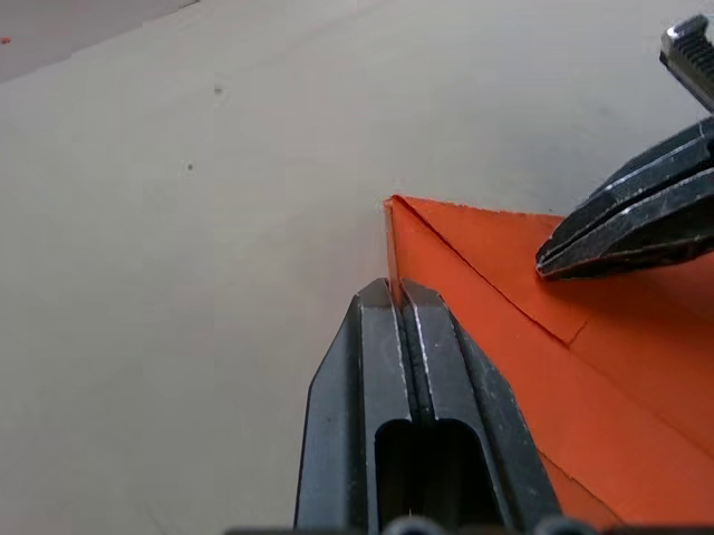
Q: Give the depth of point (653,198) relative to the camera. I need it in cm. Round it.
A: 12
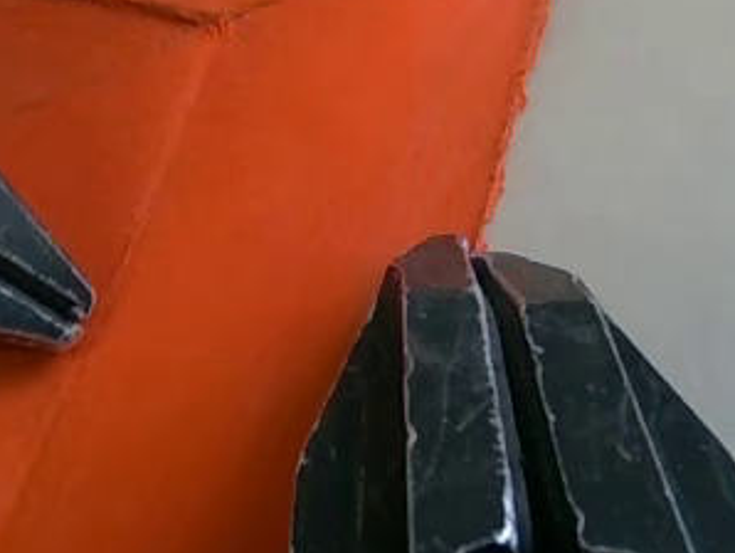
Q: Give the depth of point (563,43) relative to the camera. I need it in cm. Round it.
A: 13
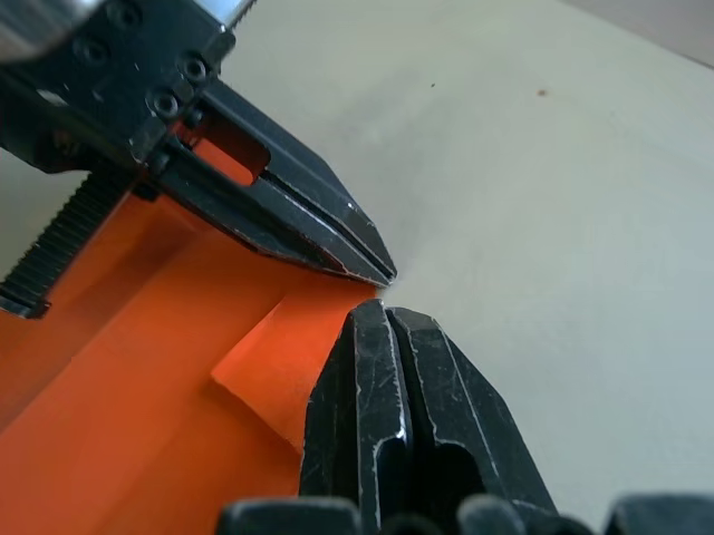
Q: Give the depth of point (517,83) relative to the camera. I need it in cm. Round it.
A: 19
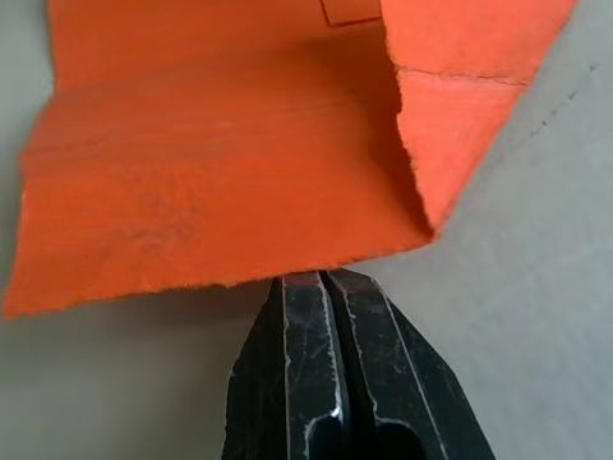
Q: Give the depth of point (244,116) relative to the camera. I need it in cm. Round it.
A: 12
